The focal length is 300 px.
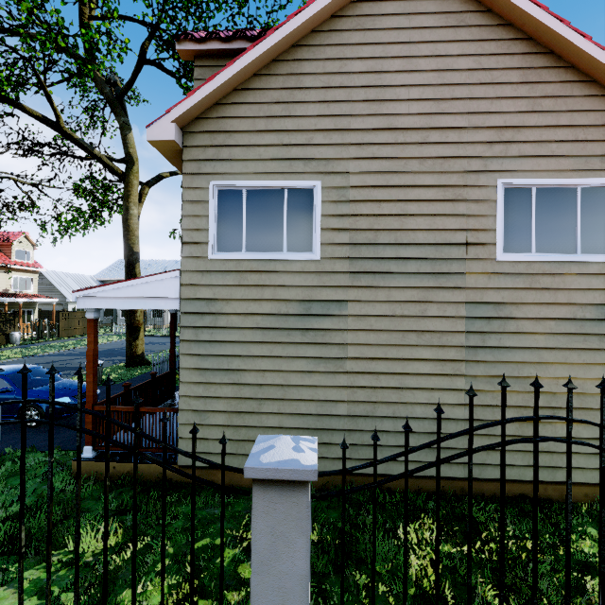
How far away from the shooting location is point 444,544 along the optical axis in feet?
13.4

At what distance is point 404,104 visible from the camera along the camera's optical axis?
207 inches

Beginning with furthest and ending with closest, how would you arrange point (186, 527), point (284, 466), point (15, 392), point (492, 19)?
point (15, 392), point (492, 19), point (186, 527), point (284, 466)

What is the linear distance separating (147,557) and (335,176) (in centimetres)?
617

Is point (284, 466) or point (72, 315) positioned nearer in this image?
point (284, 466)

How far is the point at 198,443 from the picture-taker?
17.8 ft

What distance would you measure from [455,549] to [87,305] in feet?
22.9

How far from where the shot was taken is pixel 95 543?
13.0 feet

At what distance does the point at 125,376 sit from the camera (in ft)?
45.3

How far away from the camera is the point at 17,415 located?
26.6ft

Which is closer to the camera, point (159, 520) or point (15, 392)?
point (159, 520)

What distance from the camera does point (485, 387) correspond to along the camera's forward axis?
5.16 m

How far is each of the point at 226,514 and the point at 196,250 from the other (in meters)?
4.34

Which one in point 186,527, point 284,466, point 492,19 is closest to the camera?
point 284,466

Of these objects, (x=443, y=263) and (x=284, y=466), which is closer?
(x=284, y=466)

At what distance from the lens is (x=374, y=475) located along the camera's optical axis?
6.40 ft

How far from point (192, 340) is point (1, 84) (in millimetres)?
18681

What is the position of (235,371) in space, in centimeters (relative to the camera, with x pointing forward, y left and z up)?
(540, 119, -122)

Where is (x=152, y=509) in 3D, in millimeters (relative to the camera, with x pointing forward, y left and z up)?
(4648, 2302, -3189)

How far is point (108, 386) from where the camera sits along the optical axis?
2.05 meters

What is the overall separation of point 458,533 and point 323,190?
18.5 feet

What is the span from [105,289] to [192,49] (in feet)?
15.9

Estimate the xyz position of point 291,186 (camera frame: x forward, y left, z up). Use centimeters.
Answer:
(539, 19, 206)
